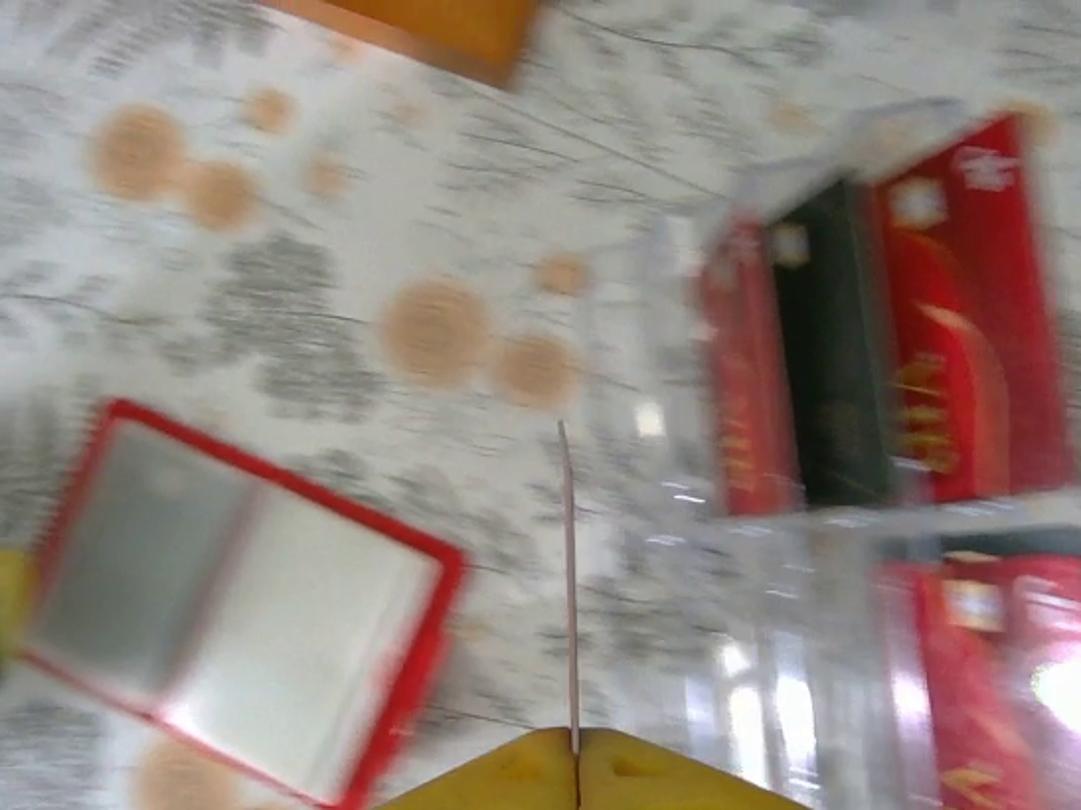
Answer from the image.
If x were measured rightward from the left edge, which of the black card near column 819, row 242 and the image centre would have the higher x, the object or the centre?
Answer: the object
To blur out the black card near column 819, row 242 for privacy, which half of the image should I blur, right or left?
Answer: right
